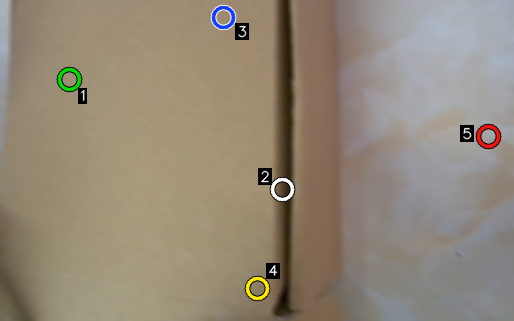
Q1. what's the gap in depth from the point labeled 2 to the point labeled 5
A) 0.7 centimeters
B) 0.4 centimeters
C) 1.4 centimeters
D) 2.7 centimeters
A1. D

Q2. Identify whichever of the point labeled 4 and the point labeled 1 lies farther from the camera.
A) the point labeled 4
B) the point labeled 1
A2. B

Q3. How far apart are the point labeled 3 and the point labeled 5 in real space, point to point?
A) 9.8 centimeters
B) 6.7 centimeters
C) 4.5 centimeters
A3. A

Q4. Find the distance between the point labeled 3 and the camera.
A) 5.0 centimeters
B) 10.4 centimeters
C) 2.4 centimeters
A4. B

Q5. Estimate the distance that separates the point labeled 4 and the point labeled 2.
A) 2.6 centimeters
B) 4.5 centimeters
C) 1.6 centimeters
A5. A

